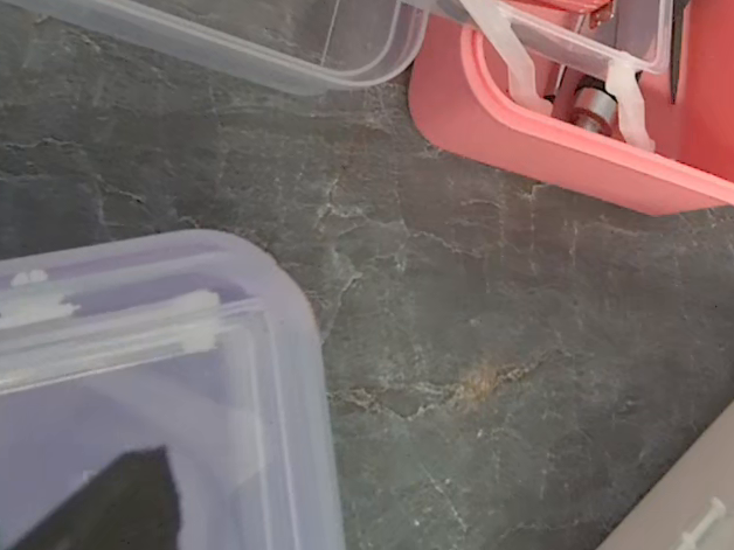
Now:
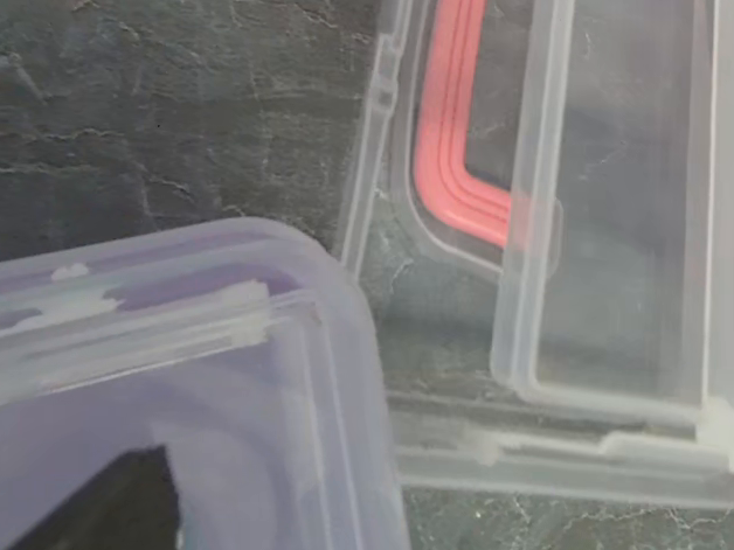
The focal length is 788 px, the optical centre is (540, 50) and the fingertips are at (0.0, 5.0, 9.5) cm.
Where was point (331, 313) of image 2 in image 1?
[277, 320]
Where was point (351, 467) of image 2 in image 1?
[291, 467]
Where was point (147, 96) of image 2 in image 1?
[107, 108]
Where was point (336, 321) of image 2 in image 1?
[281, 327]
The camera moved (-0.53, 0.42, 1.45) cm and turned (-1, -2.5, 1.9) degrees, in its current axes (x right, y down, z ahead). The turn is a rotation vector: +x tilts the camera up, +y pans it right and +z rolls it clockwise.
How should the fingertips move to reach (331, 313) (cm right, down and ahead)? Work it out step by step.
In image 1: (277, 320)
Lens distortion: small
Corrected for the turn = (277, 320) rotated by (1, 2.5, -1.9) degrees = (325, 309)
Shift in x = 325 - 331 = -6 px, too small to triangulate
Depth by eye ≈ 18.3 cm
Right of the camera ≈ -4.9 cm
Down from the camera ≈ 5.7 cm
From the fingertips = (right, down, depth) - fingertips = (-4.9, 5.7, 18.3) - (0.0, 5.0, 9.5) = (-4.9, 0.7, 8.8) cm
If I closed now, would that point be between the fingertips? no
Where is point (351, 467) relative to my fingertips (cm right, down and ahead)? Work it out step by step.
In image 1: (291, 467)
Lens distortion: small, but non-square pixels can throw off triangulation
Depth by eye ≈ 17.4 cm
Right of the camera ≈ -4.2 cm
Down from the camera ≈ 8.7 cm
From the fingertips = (right, down, depth) - fingertips = (-4.2, 8.7, 17.4) - (0.0, 5.0, 9.5) = (-4.2, 3.7, 7.9) cm
If I closed now, would that point be between the fingertips? no
